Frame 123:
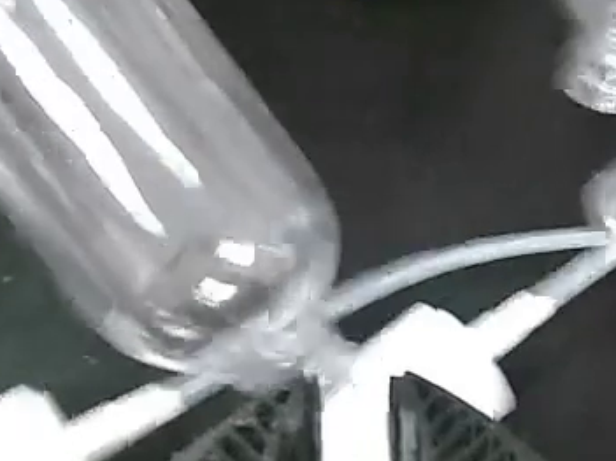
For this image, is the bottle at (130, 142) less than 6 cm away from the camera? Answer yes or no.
no
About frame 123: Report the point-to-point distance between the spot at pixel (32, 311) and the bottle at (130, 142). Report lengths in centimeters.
approx. 4 cm
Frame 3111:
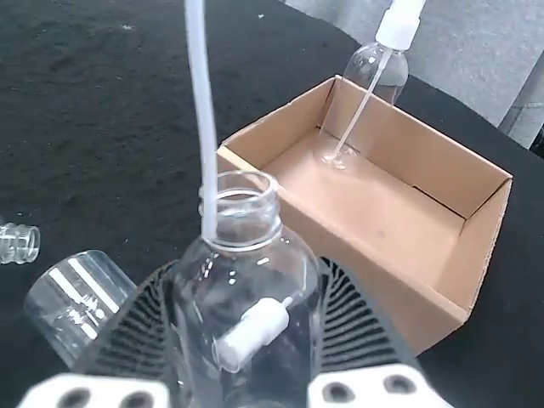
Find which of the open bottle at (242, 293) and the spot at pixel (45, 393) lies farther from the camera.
the open bottle at (242, 293)
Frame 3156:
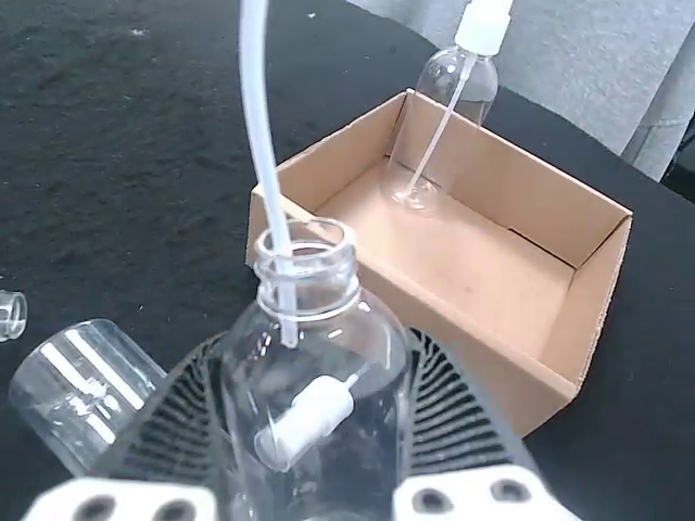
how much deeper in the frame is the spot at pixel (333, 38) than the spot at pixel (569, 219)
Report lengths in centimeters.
approx. 13 cm
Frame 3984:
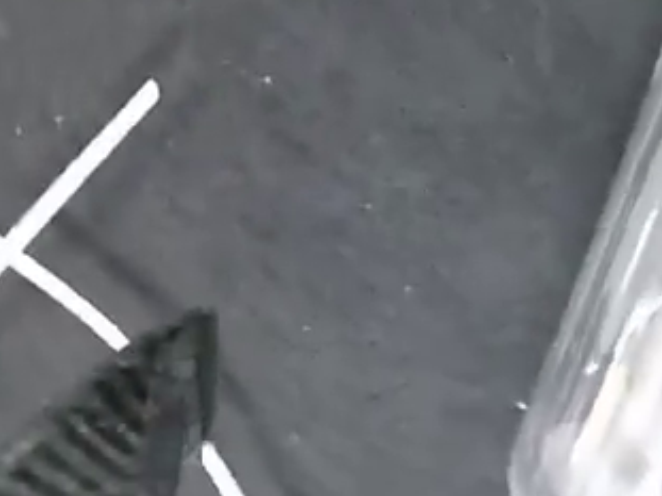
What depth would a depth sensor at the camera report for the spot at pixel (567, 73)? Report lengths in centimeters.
approx. 17 cm
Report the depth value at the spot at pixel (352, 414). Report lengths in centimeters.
approx. 20 cm
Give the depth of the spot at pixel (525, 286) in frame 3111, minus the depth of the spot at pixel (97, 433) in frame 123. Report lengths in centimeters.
14 cm
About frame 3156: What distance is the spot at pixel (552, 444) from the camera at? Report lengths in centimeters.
approx. 23 cm
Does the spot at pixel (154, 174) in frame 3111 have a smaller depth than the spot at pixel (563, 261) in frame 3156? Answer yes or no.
yes
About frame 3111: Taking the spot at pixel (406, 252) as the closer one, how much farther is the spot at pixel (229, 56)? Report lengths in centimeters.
approx. 10 cm
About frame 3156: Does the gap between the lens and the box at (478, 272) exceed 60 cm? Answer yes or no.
no
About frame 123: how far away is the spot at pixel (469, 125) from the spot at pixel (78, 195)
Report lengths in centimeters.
approx. 8 cm
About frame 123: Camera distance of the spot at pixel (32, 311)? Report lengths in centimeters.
approx. 15 cm
